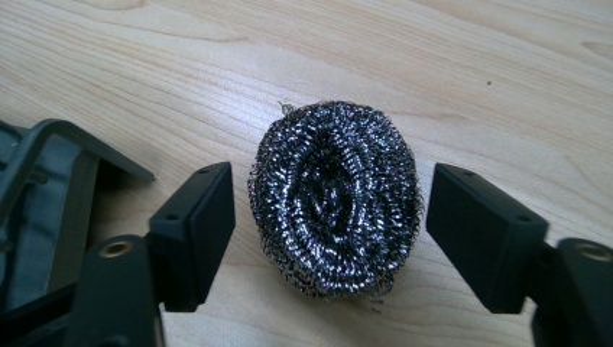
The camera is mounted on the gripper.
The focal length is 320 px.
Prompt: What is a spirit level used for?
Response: It is used to check whether a surface is perfectly horizontal or vertical.

Prompt: Which has the larger depth value, the round steel-wool scourer @ (336, 195) or point (412, 253)?
Response: point (412, 253)

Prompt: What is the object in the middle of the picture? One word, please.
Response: Scourer

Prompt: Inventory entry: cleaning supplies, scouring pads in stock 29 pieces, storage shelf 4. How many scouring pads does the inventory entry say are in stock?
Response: The entry lists 29 pieces in stock.

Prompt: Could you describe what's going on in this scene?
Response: A shiny, curly metal scourer sits on a pale wood-grain surface between two black gripper fingers. Part of a dark grey-green plastic object shows at the left edge.

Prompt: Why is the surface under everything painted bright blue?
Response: It's pale wood grain, not blue.

